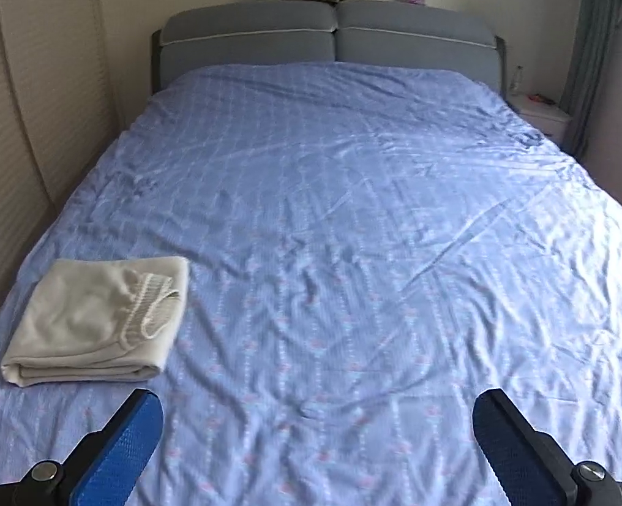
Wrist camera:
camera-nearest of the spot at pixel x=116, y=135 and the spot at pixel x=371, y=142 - The spot at pixel x=371, y=142
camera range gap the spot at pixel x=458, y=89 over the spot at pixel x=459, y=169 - 51 cm
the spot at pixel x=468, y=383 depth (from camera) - 49 cm
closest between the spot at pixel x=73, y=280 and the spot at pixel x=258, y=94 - The spot at pixel x=73, y=280
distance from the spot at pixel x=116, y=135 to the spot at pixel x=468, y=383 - 242 cm
